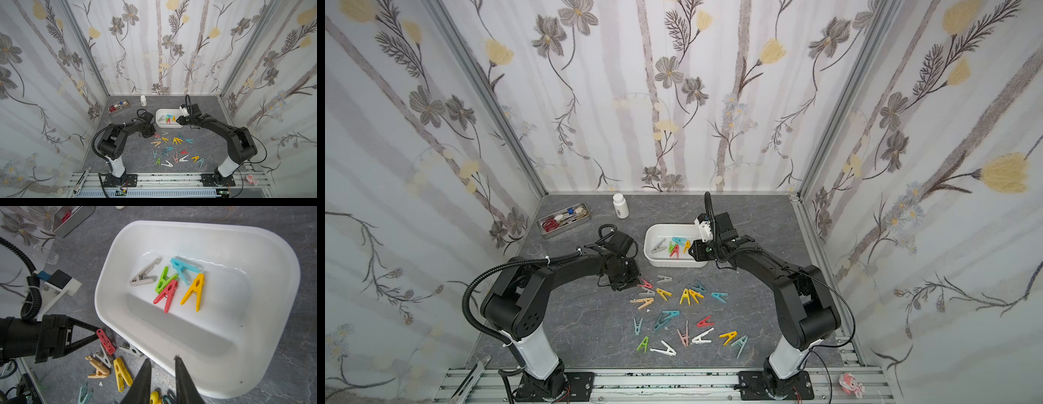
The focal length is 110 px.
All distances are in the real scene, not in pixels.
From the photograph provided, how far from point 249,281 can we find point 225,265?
1.52 inches

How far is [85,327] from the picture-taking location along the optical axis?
23.0 centimetres

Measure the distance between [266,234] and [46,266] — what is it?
698mm

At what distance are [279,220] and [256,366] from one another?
188 millimetres

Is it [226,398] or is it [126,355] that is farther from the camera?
[126,355]

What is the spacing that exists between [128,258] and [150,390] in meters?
0.233

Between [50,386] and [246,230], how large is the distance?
0.553 metres

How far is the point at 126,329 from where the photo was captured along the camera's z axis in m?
0.171

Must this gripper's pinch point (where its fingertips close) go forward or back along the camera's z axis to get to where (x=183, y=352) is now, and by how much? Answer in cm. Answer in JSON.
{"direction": "forward", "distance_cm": 7.6}

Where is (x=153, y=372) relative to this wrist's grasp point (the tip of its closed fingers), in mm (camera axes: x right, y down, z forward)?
(-14, 66, 105)

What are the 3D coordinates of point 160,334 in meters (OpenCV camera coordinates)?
(0.000, 0.053, 0.196)

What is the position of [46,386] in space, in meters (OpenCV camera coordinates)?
(-0.347, 0.239, 0.339)

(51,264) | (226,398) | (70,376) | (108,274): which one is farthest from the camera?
(51,264)

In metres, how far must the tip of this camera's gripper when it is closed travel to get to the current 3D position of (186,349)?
0.091

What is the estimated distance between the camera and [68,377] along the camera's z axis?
0.984ft

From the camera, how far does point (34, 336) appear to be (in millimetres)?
173

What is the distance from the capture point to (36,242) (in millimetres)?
479

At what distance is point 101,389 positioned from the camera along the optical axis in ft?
0.810

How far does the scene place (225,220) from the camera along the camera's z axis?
0.185 meters

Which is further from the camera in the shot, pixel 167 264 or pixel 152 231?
pixel 167 264

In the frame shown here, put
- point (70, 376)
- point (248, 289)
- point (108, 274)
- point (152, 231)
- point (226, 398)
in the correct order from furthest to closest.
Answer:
point (70, 376) → point (108, 274) → point (152, 231) → point (248, 289) → point (226, 398)

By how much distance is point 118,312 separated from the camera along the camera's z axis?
0.698ft

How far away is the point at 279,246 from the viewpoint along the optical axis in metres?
0.100

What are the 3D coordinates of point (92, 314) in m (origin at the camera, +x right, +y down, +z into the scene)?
(-0.180, 0.031, 0.297)

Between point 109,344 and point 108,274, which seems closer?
point 108,274

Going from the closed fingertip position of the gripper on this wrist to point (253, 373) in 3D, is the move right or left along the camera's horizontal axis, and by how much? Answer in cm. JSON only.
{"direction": "right", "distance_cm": 7.7}
